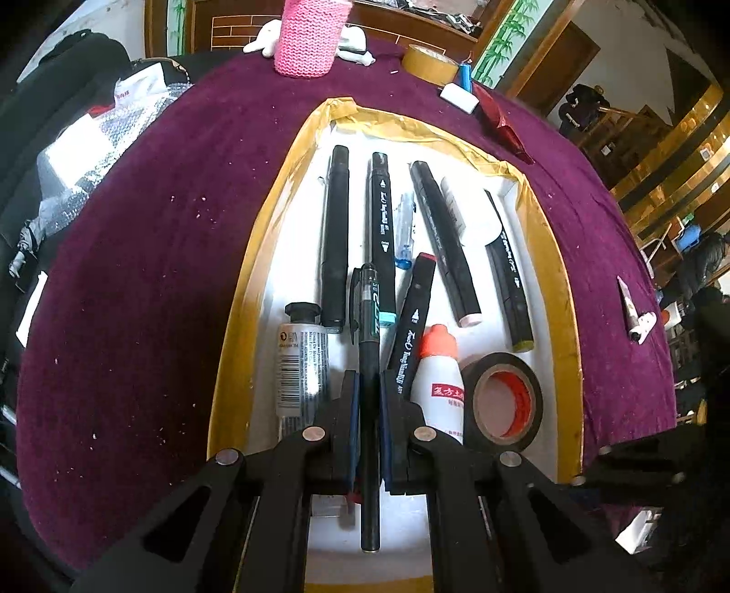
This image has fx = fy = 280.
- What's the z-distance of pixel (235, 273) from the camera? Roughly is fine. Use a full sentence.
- From the viewpoint of this photo, pixel (235, 273) is 6 in away.
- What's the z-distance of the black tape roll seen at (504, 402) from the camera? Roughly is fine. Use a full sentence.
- From the viewpoint of this photo, the black tape roll seen at (504, 402) is 6 in away.
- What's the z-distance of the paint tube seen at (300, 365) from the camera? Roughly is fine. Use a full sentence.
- From the viewpoint of this photo, the paint tube seen at (300, 365) is 5 in away.
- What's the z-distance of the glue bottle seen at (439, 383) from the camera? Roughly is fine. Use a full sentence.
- From the viewpoint of this photo, the glue bottle seen at (439, 383) is 5 in away.
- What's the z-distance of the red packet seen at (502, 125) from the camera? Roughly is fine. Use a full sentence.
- From the viewpoint of this photo, the red packet seen at (502, 125) is 11 in away.
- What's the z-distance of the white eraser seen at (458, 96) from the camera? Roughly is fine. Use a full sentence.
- From the viewpoint of this photo, the white eraser seen at (458, 96) is 13 in away.
